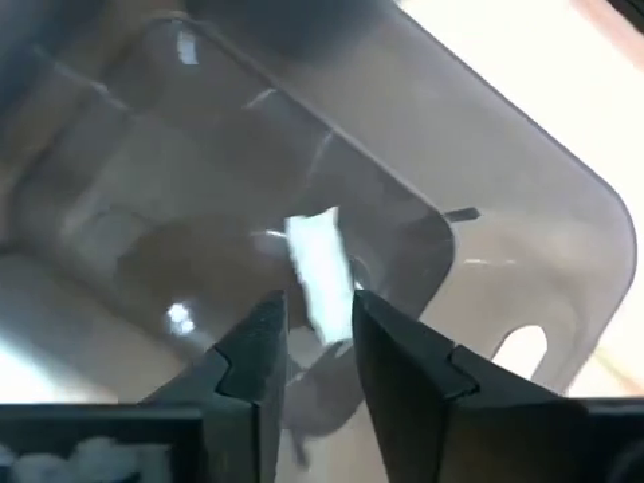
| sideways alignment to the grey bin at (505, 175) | Right by 9cm |
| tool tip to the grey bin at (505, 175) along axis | 11cm |
